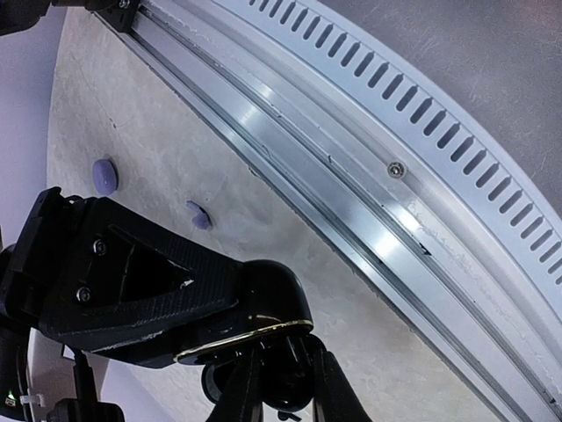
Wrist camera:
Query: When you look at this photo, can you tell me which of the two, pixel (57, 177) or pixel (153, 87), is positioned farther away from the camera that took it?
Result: Pixel (57, 177).
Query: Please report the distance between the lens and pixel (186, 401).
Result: About 20.1 inches.
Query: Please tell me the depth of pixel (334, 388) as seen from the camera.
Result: About 2.7 inches.
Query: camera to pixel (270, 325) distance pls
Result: About 3.7 inches.
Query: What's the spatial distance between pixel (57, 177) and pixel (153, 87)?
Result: About 16.1 inches.
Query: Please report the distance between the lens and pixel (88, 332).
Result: About 3.7 inches.
